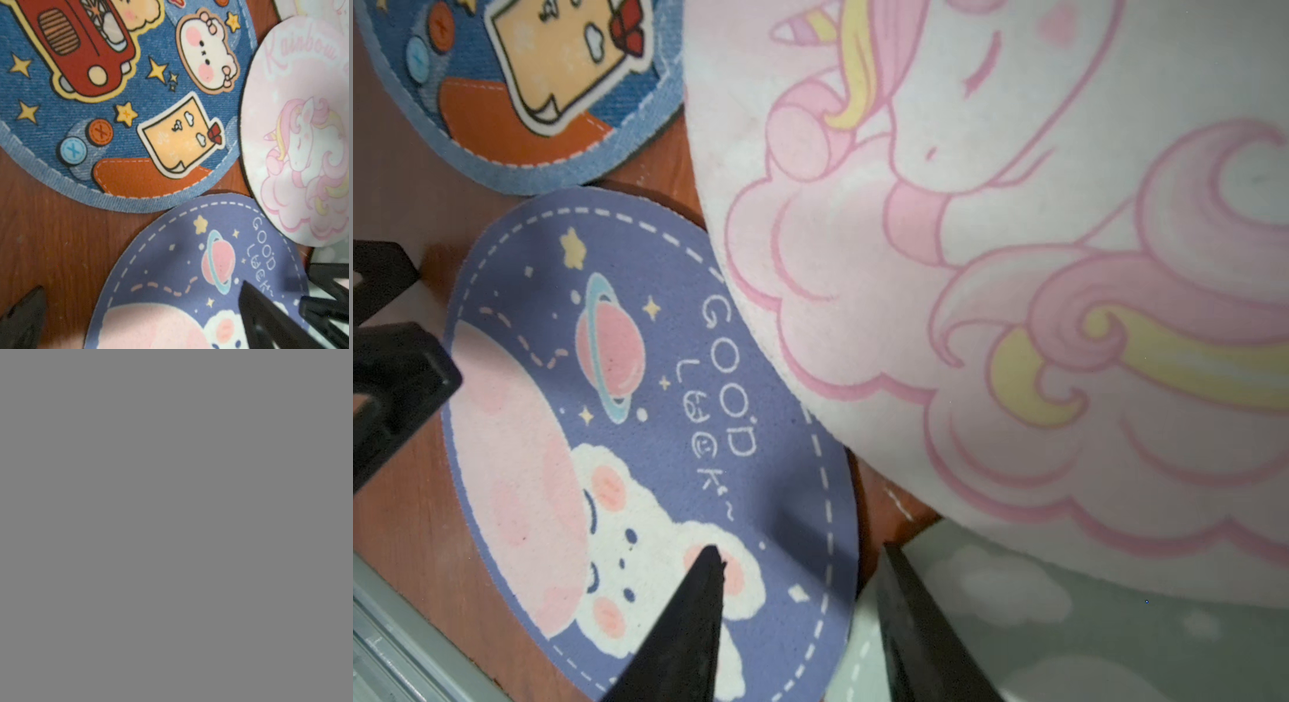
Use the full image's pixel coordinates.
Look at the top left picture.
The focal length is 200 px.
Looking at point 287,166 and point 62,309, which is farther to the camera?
point 287,166

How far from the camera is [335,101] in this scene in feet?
0.673

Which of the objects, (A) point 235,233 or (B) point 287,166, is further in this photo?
(B) point 287,166

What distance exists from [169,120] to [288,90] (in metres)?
0.111

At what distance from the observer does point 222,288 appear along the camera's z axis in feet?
0.454

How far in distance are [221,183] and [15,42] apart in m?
0.134

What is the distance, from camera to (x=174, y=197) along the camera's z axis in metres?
0.120

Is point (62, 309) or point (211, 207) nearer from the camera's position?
point (62, 309)

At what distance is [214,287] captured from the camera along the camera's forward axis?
0.444 ft

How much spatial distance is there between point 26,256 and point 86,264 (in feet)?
0.093

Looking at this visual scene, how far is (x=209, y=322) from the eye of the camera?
0.132 meters

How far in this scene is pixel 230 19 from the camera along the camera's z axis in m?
0.144

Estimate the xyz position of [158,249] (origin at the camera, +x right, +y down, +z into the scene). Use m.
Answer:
(-0.010, 0.041, 0.115)

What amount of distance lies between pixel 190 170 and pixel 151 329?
9.1 cm

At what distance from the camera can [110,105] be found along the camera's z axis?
101 millimetres

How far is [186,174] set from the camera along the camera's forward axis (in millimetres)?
125

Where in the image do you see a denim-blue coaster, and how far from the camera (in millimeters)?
[110,91], 102 millimeters

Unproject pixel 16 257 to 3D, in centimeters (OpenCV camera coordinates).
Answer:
(-7.3, 3.6, 8.0)
